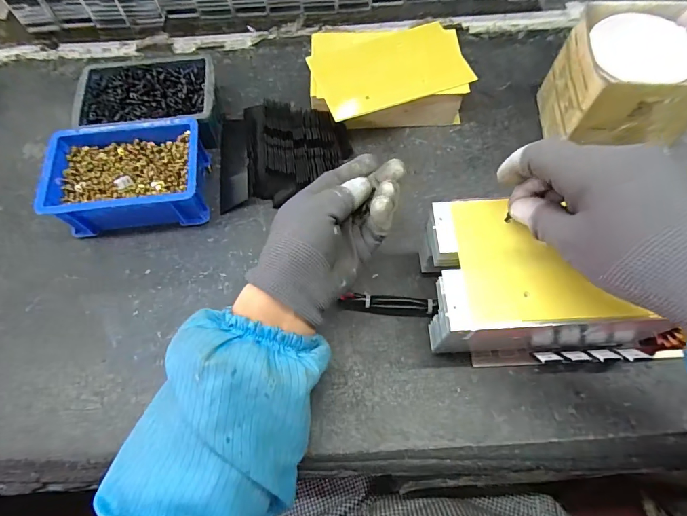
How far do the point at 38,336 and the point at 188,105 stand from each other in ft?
0.89

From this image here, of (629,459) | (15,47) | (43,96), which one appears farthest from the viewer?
(15,47)

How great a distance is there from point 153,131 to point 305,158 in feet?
0.53

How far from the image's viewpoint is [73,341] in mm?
356

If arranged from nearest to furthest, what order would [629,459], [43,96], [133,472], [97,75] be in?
[133,472]
[629,459]
[97,75]
[43,96]

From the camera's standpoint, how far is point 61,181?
390 mm

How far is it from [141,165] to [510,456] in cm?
43.4

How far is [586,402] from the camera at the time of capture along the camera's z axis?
336 mm

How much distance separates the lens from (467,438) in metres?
0.33

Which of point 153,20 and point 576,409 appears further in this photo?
point 153,20

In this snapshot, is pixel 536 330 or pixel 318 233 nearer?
pixel 318 233

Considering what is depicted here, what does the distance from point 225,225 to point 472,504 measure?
409mm

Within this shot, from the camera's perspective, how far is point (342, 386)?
34.4 cm

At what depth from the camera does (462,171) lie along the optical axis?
0.44 m

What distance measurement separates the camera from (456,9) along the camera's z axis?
1.910 ft

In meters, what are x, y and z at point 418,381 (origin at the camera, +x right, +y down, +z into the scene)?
(0.065, 0.107, 0.346)

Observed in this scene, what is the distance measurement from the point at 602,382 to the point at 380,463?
20.4 cm

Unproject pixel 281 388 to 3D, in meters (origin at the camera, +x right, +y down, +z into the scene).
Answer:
(-0.039, 0.081, 0.249)

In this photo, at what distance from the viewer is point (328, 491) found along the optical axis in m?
0.46

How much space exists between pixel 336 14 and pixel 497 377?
0.52 meters

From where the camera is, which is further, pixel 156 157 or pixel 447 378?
pixel 156 157

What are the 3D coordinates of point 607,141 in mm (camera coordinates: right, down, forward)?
(264, -116, 401)

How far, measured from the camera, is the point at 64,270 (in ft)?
1.29
